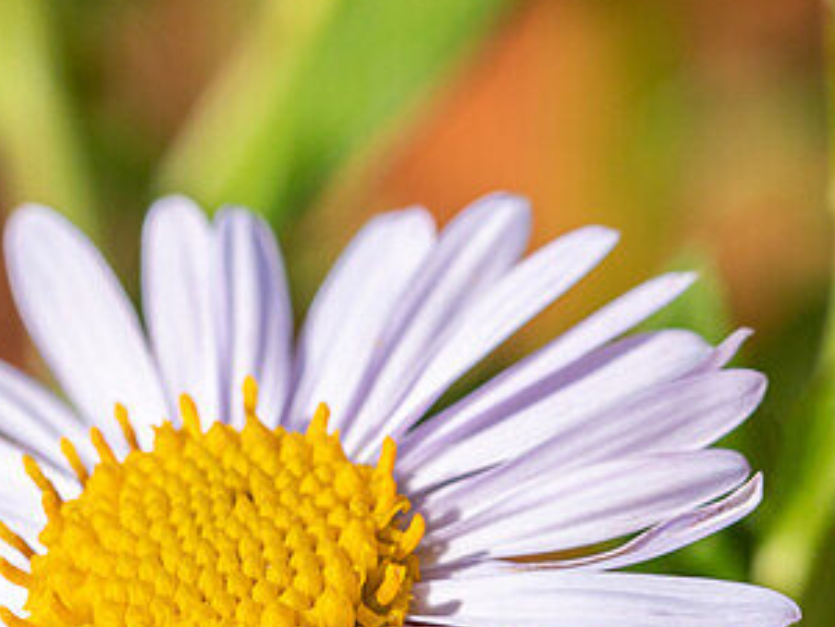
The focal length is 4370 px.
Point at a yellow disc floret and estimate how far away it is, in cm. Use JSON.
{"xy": [212, 570], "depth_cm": 13.1}
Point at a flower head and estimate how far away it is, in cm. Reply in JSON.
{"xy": [217, 606], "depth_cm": 13.0}
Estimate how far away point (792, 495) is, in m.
0.137
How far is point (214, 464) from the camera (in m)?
0.136
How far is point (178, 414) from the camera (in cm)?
14.2
